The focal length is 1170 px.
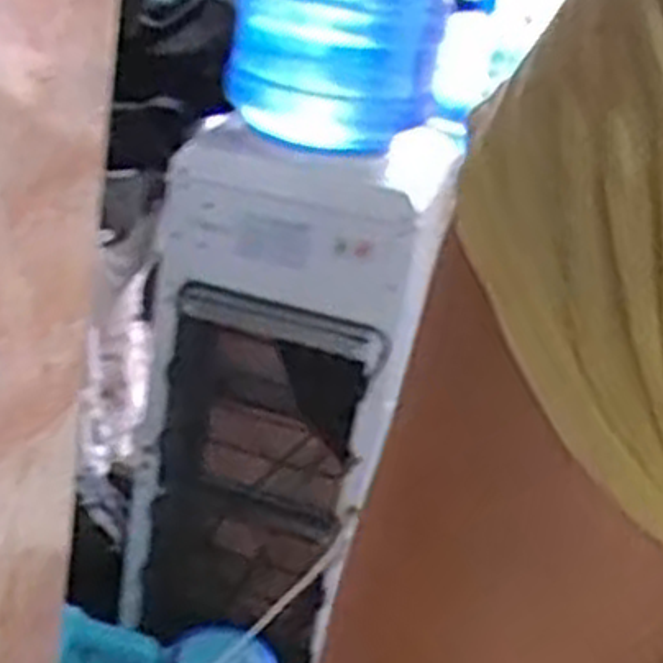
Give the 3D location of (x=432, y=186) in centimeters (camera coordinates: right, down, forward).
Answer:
(11.8, -17.3, 140.6)

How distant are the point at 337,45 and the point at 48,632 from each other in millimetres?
718

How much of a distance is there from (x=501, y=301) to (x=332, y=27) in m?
1.11

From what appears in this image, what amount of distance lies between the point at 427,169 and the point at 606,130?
3.942ft

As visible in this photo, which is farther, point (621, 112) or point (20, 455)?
point (20, 455)

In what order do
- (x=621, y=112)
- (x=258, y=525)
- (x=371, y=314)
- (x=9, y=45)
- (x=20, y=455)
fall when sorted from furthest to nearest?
(x=258, y=525)
(x=371, y=314)
(x=20, y=455)
(x=9, y=45)
(x=621, y=112)

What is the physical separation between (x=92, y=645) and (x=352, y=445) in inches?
15.97

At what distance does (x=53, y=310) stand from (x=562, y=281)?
807 mm

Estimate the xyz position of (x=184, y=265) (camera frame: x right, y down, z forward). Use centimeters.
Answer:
(-18.4, -8.3, 145.3)

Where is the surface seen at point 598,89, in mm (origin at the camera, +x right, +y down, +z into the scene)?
(49, -45, 224)

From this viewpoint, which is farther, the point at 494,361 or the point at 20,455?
the point at 20,455

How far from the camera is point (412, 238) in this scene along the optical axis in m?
1.39

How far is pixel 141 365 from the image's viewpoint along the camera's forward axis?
1985 millimetres

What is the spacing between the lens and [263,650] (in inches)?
53.81

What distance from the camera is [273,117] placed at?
143.9cm

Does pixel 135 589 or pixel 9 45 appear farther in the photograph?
pixel 135 589

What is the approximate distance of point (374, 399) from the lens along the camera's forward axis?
4.711 feet

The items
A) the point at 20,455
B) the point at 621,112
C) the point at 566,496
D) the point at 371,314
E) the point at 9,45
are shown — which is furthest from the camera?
the point at 371,314

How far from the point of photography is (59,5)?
86.0 centimetres

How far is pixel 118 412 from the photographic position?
6.408 feet

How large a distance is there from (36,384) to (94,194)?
6.91 inches

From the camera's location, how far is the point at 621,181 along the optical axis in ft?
0.73

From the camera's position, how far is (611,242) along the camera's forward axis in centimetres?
22.5
